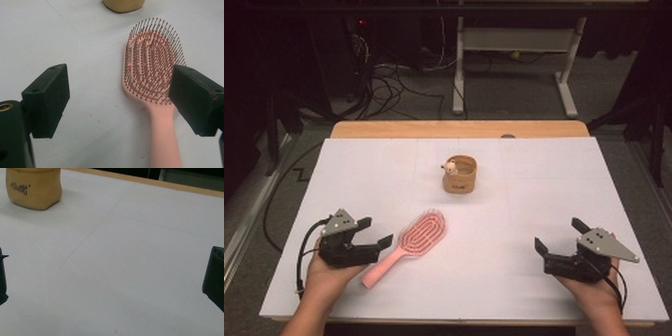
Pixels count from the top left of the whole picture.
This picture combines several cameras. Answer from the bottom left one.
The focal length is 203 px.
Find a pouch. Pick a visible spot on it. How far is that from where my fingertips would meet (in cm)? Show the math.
Where the fingertips would meet: at (102, 259), depth ≈ 11.2 cm
Pouch: at (32, 177), depth ≈ 27.4 cm
Ahead = object depth - fingertip depth = 27.4 - 11.2 = 16.2 cm
Right of the fingertips ≈ -8.2 cm
Down from the fingertips ≈ -10.3 cm
Distance = sqrt(ahead^2 + right^2 + down^2) = sqrt(16.2^2 + (-8.2)^2 + (-10.3)^2) = 20.9 cm
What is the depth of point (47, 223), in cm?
27.5
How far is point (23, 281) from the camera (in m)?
0.189
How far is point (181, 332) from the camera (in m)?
0.153
